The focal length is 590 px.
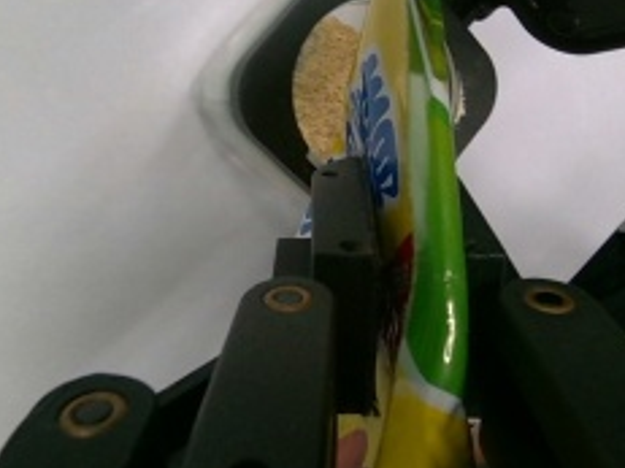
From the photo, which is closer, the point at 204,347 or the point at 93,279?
the point at 93,279

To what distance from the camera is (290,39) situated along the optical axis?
0.550 ft

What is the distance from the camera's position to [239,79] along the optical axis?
6.58 inches

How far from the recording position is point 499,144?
11.77 inches

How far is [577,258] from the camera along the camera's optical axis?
1.105 feet

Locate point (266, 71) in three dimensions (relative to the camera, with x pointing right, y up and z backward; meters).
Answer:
(-0.013, 0.047, -0.167)

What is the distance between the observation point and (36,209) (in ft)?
0.751

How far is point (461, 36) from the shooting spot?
186 millimetres

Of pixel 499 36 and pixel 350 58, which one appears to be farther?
pixel 499 36

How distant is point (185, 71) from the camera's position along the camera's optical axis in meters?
0.237

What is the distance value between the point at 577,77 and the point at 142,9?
0.732 feet

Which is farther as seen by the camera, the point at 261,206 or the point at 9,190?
the point at 261,206

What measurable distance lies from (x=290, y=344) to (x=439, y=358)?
0.064ft

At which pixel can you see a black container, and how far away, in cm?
(271, 90), 16.9 cm

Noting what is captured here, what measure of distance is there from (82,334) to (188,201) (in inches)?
2.74

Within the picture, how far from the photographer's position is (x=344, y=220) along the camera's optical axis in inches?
3.60

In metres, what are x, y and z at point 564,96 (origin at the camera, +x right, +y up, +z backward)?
(0.134, 0.073, -0.306)

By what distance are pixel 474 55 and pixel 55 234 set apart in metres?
0.172
